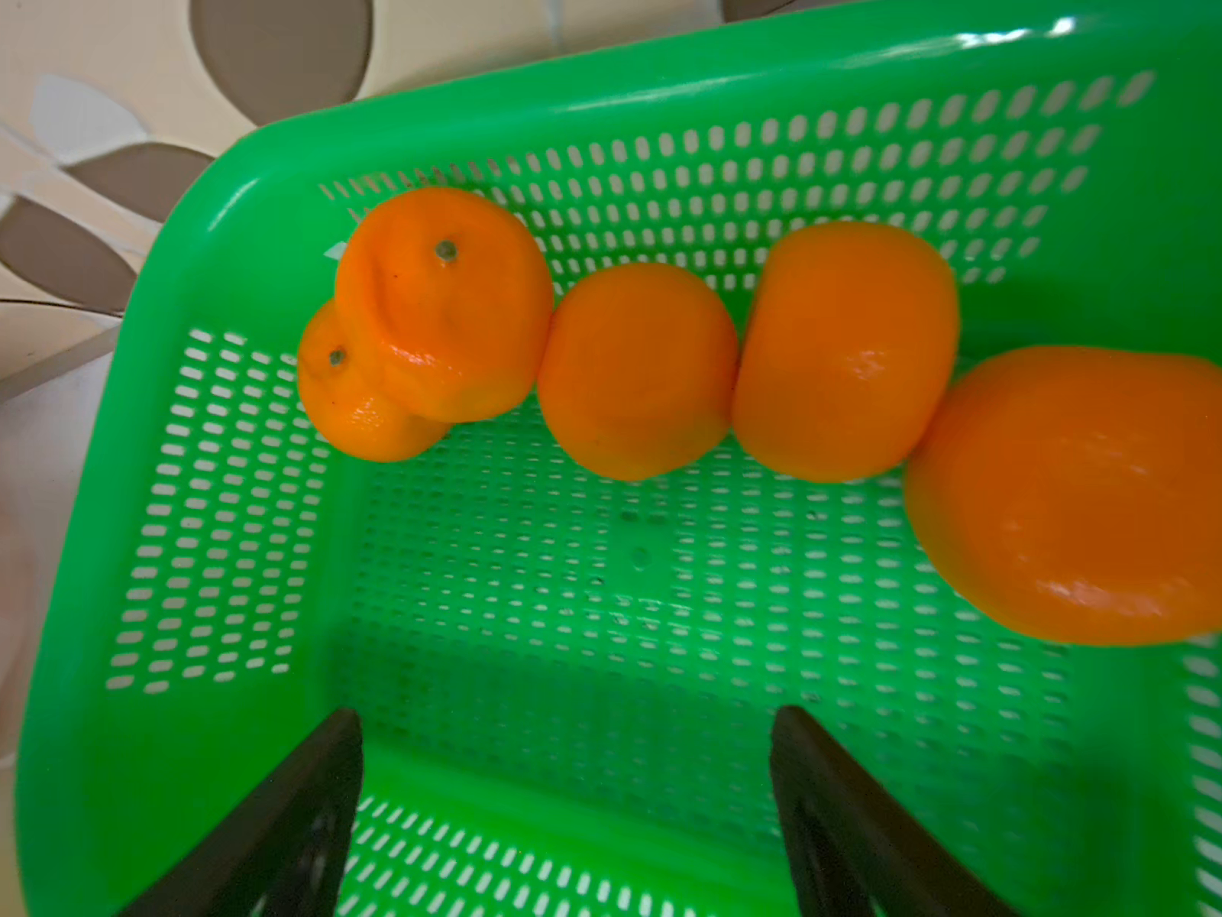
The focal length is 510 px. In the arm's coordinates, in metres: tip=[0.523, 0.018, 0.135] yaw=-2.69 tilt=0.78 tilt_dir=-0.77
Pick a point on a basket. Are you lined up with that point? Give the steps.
Basket: at (565, 632)
Going straight down, the gripper lands at: (657, 666)
Gap right in the picture: about -0.038 m
Gap up in the picture: about 0.011 m
Picture right, in the arm's axes = (cos(yaw), sin(yaw)) = (cos(-2.69), sin(-2.69)) = (-0.900, -0.436)
Picture up, in the arm's axes = (-sin(yaw), cos(yaw)) = (0.436, -0.900)
Move = gap right * picture right + gap up * picture up = -0.038 * (-0.900, -0.436) + 0.011 * (0.436, -0.900) = (0.039, 0.007) m
New position = tip + move = (0.523, 0.018) + (0.039, 0.007) = (0.562, 0.025) m
Length of the move = sqrt(0.039^2 + 0.007^2) = 0.040 m
Lined up (within 0.02 m)? 0.040 >= 0.02, so no
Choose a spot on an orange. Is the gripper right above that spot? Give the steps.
Orange: at (1094, 472)
Going straight down, the gripper lands at: (657, 666)
Gap right in the picture: about 0.117 m
Gap up in the picture: about 0.052 m
Picture right, in the arm's axes = (cos(yaw), sin(yaw)) = (cos(-2.69), sin(-2.69)) = (-0.900, -0.436)
Picture up, in the arm's axes = (-sin(yaw), cos(yaw)) = (0.436, -0.900)
Move = gap right * picture right + gap up * picture up = 0.117 * (-0.900, -0.436) + 0.052 * (0.436, -0.900) = (-0.083, -0.098) m
New position = tip + move = (0.523, 0.018) + (-0.083, -0.098) = (0.440, -0.080) m
Length of the move = sqrt((-0.083)^2 + (-0.098)^2) = 0.128 m
Lined up (within 0.02 m)? 0.128 >= 0.02, so no
